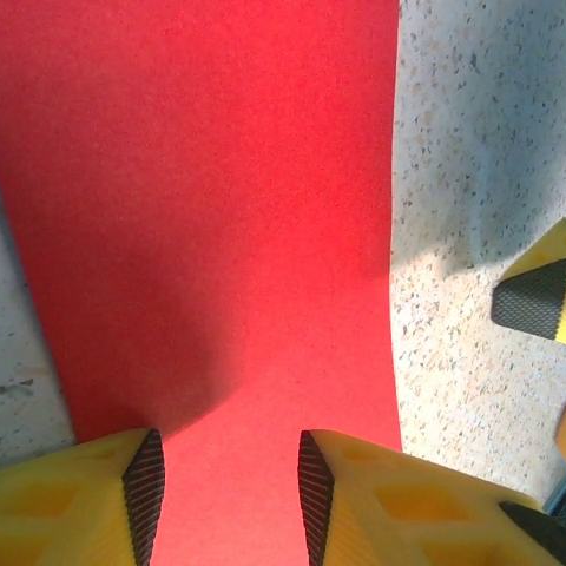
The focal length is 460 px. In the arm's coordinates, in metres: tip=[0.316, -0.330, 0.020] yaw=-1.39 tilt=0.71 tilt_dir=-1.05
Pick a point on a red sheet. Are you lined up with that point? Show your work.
Red sheet: at (189, 150)
Where the gripper would land, going straight down: (200, 430)
Offset right in the picture ~ -0.002 m
Offset up in the picture ~ 0.058 m
Picture right, in the arm's axes = (cos(yaw), sin(yaw)) = (cos(-1.39), sin(-1.39)) = (0.180, -0.984)
Picture up, in the arm's axes = (-sin(yaw), cos(yaw)) = (0.984, 0.180)
Move = offset right * picture right + offset up * picture up = -0.002 * (0.180, -0.984) + 0.058 * (0.984, 0.180) = (0.057, 0.012) m
New position = tip + move = (0.316, -0.330) + (0.057, 0.012) = (0.373, -0.318) m
Distance to move = sqrt(0.057**2 + 0.012**2) = 0.058 m
Lined up (within 0.02 m)? 0.058 >= 0.02, so no
